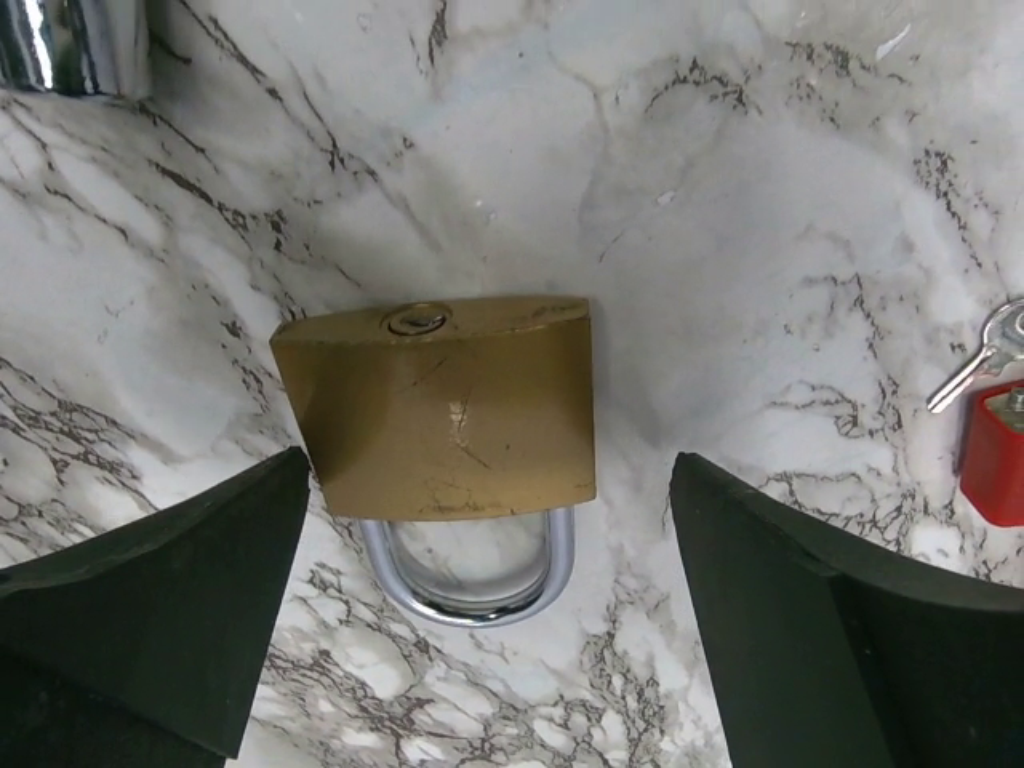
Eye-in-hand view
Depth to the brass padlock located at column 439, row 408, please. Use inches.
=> Around 5.3in.
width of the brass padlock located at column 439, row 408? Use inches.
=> 2.5in wide.
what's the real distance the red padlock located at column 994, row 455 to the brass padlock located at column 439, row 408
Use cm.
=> Best guess: 12.8cm.
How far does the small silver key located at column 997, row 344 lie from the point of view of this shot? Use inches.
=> 5.6in from the camera.
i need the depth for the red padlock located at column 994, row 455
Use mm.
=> Around 144mm.
